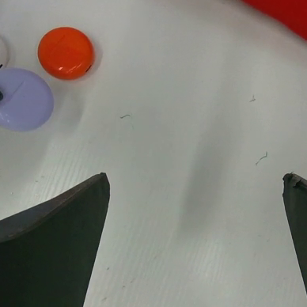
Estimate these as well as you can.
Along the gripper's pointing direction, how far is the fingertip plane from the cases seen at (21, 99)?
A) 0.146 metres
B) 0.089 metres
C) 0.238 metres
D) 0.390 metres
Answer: B)
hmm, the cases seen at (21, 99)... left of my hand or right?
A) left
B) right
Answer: A)
